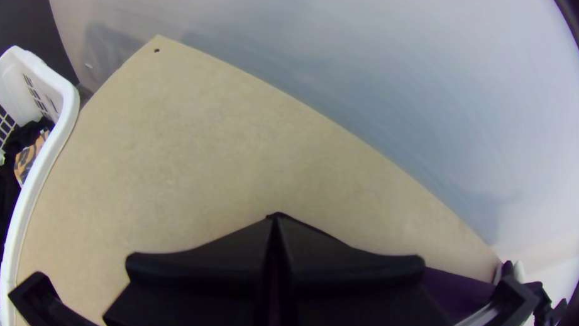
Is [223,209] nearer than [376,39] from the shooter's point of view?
Yes

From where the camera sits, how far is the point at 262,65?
0.358 meters

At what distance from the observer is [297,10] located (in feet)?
0.840

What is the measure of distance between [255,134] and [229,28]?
9.17 inches

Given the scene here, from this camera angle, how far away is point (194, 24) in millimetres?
309

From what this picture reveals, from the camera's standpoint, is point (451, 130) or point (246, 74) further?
point (451, 130)

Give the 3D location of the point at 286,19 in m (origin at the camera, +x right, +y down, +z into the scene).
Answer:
(0.000, -0.214, 0.272)

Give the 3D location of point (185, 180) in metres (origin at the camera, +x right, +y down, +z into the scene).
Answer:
(-0.087, 0.015, 0.167)

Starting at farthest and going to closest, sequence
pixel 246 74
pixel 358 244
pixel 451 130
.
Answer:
1. pixel 451 130
2. pixel 246 74
3. pixel 358 244

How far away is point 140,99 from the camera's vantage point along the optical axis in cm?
17.3

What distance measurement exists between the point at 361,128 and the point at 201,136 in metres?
0.313

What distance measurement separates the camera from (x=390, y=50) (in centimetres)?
26.0

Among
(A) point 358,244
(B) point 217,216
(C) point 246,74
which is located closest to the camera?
(B) point 217,216

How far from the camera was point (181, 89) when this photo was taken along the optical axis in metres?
0.195

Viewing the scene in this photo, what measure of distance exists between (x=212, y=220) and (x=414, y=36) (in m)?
0.331

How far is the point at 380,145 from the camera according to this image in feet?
1.375

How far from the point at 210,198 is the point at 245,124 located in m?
0.081

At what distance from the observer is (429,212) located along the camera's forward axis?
276 millimetres

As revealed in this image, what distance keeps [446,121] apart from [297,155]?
299mm

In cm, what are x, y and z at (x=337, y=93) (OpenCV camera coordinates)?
(8.5, -12.1, 36.1)

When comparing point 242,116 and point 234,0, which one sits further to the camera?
point 234,0

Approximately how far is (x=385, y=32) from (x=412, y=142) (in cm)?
22.8

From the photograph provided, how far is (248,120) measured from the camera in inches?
8.31
